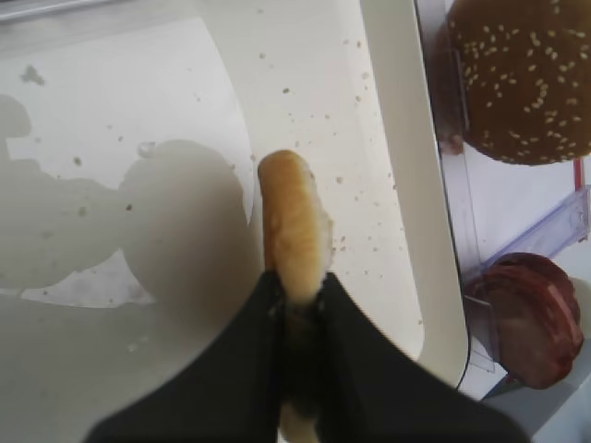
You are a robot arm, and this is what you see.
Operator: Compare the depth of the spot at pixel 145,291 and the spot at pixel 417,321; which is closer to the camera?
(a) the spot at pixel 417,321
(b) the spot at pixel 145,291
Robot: (b) the spot at pixel 145,291
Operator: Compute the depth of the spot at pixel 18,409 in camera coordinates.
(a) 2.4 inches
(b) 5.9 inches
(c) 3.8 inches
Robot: (b) 5.9 inches
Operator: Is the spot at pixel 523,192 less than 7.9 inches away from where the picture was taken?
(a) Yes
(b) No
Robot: (b) No
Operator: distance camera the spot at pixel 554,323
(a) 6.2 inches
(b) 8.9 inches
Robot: (b) 8.9 inches
